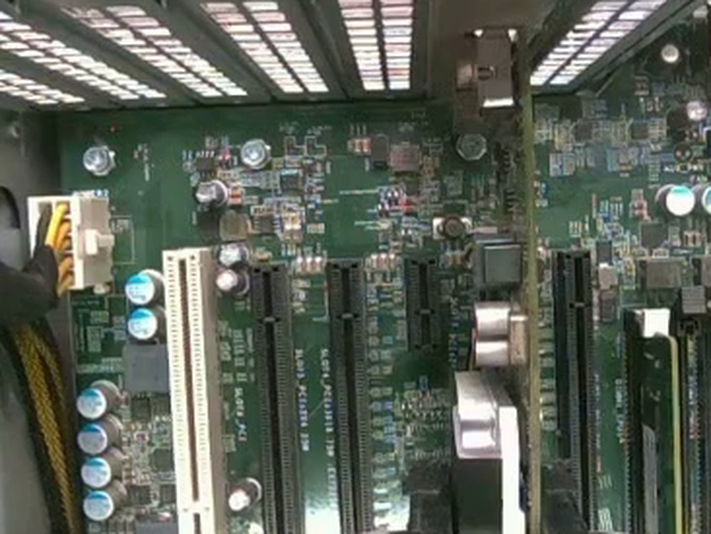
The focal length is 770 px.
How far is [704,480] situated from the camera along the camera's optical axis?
20.6 cm

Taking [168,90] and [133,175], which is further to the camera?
[133,175]

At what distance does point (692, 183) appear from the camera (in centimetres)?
20.5

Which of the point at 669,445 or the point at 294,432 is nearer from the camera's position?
the point at 669,445

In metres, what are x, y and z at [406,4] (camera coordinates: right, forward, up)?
(0.008, 0.120, 0.042)

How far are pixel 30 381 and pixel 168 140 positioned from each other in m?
0.071

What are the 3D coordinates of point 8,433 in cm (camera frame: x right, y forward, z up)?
(-8.5, 20.1, -4.1)

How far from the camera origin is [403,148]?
20.9cm

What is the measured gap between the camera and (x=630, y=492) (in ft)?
0.689

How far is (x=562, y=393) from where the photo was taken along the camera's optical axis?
0.683ft

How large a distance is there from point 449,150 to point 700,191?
0.071 meters

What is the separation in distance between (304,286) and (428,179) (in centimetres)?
4.5

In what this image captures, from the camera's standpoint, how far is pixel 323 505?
216mm

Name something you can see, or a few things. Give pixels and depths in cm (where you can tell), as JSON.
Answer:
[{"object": "mobo", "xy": [333, 187], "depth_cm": 21.2}, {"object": "vented slot covers", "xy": [370, 41], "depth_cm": 14.4}, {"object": "gpu", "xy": [490, 439]}]

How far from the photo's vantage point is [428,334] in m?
0.205

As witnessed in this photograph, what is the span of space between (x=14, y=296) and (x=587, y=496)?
0.498ft

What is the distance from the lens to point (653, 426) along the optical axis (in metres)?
0.196
